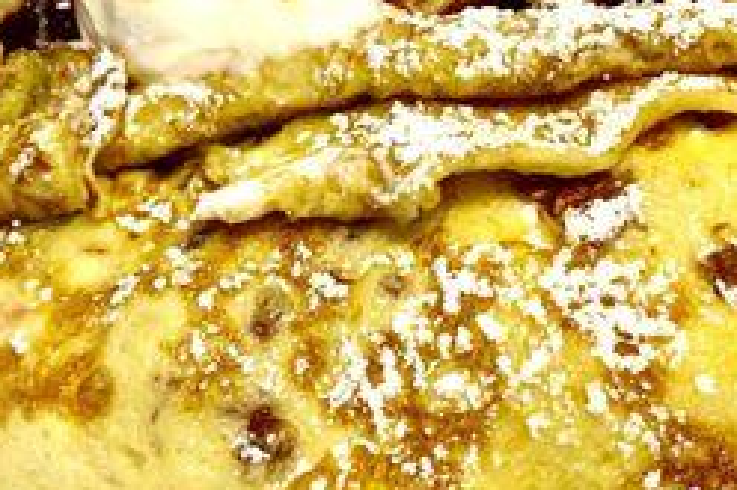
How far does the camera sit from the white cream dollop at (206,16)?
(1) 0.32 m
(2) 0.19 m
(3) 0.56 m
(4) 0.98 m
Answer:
1
